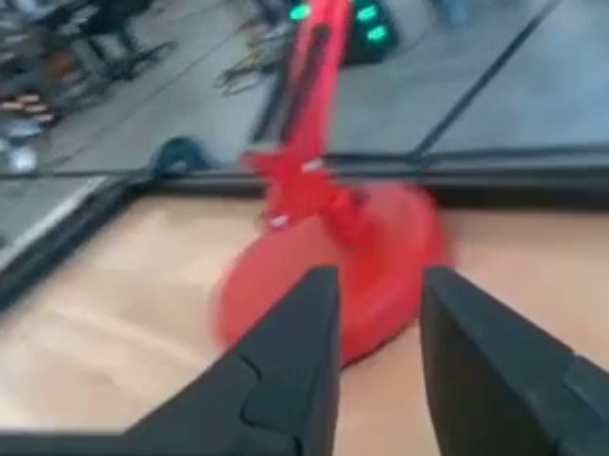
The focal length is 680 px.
Query: what depth is the point at column 46, row 359 at
Answer in mm. Just the number.
Result: 545
Query: what depth is the point at column 514, row 86 at
Answer in mm. Just the number.
Result: 2507
Query: what depth is the point at column 30, row 382 at
Answer in mm. Just the number.
Result: 529
Query: what depth is the point at column 378, row 325 at
Answer in mm. Just the number.
Result: 348
Query: what depth is the point at column 303, row 59 at
Answer in mm. Just the number.
Result: 380
